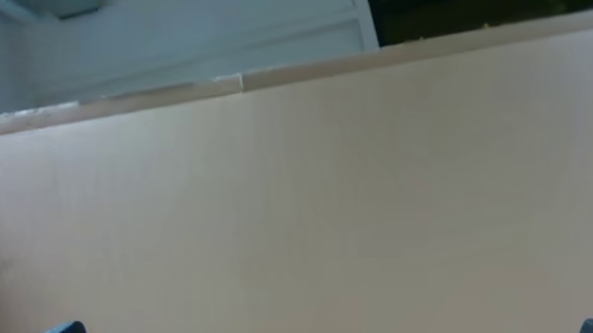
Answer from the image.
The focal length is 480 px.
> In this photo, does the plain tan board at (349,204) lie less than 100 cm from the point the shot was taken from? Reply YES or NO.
YES
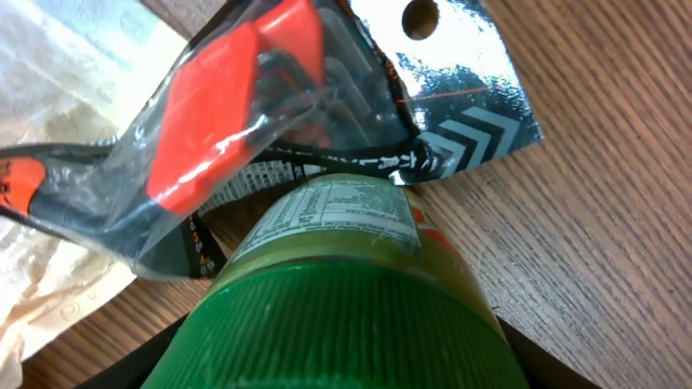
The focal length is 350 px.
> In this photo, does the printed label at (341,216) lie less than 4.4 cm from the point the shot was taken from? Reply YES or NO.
NO
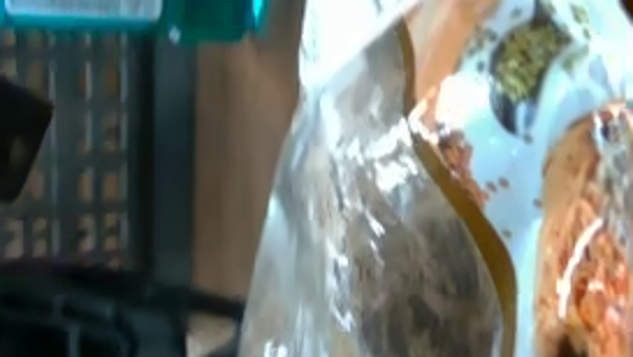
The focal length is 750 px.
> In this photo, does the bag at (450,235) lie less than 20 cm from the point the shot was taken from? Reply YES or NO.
YES
